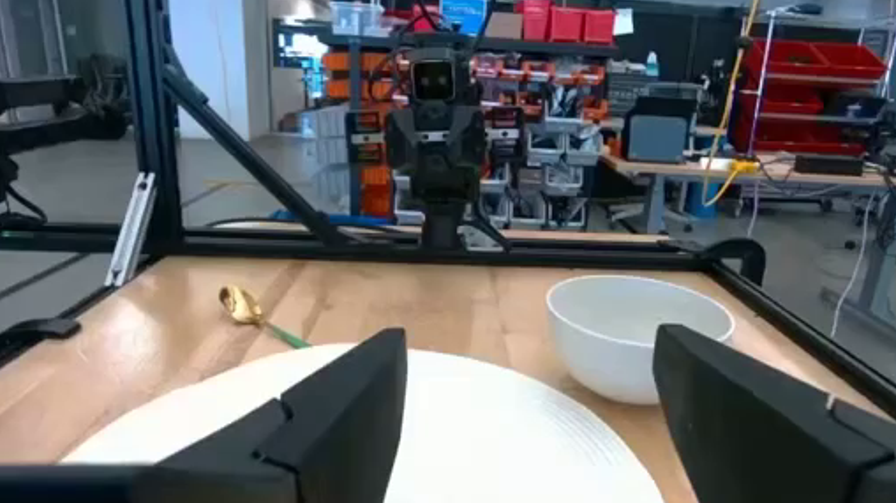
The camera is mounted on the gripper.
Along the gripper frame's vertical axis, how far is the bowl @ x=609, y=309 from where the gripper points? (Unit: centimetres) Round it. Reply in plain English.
The up/down move of the end effector in its own frame that lines it up with the bowl @ x=609, y=309 is 18 cm down.
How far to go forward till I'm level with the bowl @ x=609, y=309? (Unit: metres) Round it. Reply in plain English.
Projected onto the approach axis, the distance from the fingertips to the bowl @ x=609, y=309 comes to 0.37 m.
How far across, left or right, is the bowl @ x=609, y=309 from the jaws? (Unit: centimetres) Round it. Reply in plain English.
The left/right displacement of the bowl @ x=609, y=309 relative to the tool tip is 11 cm to the right.
